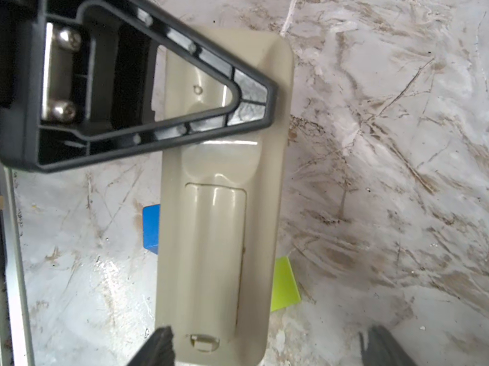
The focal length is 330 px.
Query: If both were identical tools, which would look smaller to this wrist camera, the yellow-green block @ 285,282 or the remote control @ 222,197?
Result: the yellow-green block
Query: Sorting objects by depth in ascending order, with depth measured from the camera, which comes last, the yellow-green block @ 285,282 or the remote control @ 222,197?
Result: the yellow-green block
